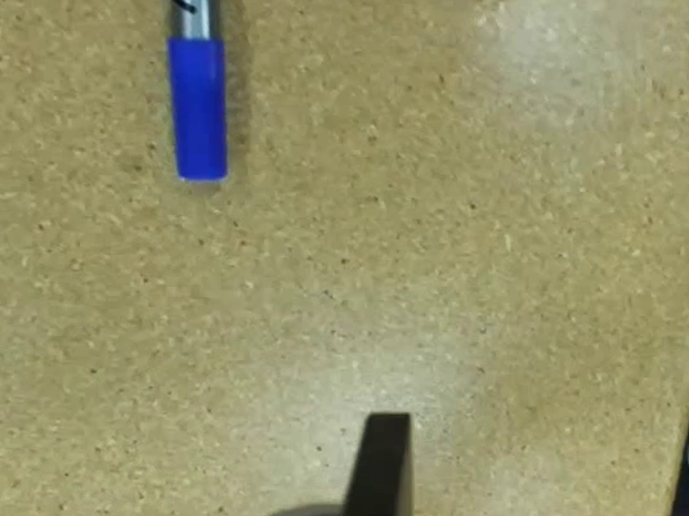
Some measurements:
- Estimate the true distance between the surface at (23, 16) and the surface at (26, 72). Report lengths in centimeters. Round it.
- approximately 2 centimeters
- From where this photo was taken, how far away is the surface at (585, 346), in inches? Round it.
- approximately 15 inches
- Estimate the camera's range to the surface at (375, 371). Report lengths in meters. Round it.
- approximately 0.37 meters
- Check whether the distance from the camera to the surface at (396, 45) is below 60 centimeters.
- yes
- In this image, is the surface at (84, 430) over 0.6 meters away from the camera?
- no
